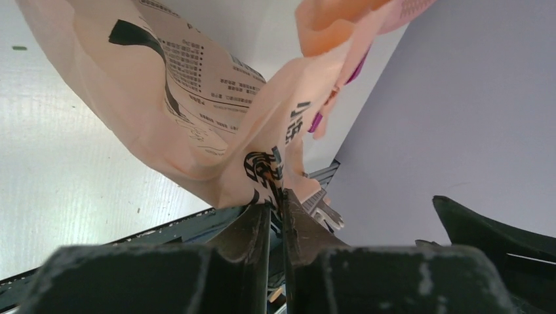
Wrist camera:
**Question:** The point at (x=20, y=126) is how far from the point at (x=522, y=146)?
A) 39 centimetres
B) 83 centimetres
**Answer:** B) 83 centimetres

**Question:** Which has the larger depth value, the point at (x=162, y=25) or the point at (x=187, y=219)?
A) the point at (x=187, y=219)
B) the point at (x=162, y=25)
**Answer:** A) the point at (x=187, y=219)

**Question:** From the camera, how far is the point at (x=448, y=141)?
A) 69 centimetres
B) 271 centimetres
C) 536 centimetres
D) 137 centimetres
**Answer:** A) 69 centimetres

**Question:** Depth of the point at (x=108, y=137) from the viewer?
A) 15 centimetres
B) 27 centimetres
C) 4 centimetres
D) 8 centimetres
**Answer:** B) 27 centimetres

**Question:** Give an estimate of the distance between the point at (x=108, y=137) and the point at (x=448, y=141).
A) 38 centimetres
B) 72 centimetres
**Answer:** B) 72 centimetres

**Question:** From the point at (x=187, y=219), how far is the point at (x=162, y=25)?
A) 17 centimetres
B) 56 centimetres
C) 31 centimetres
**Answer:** C) 31 centimetres

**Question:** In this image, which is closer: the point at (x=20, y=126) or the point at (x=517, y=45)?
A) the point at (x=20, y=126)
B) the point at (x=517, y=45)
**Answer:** A) the point at (x=20, y=126)

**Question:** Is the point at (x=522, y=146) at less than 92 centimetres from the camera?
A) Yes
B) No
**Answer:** A) Yes

